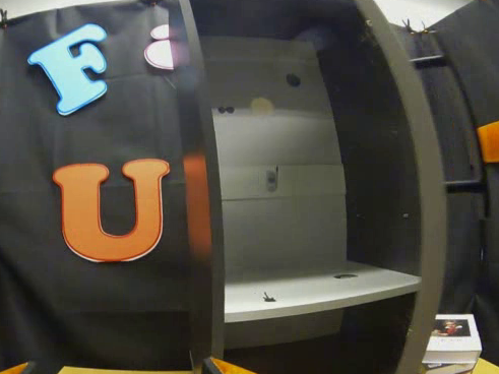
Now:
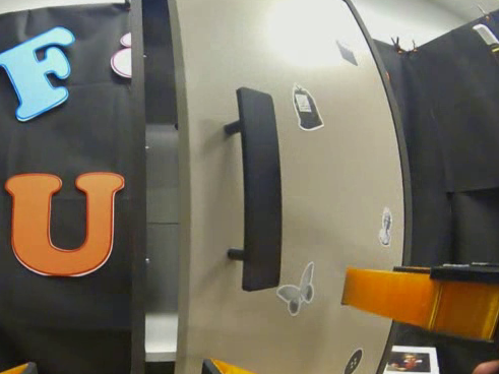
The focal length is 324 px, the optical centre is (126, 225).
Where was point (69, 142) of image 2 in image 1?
[113, 133]
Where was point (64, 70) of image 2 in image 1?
[100, 65]
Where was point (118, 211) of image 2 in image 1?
[165, 196]
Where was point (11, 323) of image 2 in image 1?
[65, 311]
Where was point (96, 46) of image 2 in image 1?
[127, 40]
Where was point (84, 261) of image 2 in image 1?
[135, 246]
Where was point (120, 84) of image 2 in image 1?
[156, 75]
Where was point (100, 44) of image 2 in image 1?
[131, 38]
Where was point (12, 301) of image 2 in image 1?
[66, 289]
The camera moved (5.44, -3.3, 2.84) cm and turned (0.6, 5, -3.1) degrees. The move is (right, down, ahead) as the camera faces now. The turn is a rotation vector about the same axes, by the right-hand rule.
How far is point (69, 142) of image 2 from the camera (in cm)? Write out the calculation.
Match in image 1: (113, 133)
Lens distortion: too large to triangulate
Depth by eye ≈ 81.8 cm
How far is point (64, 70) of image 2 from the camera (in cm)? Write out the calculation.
Match in image 1: (100, 65)
Lens distortion: too large to triangulate
Depth by eye ≈ 83.2 cm
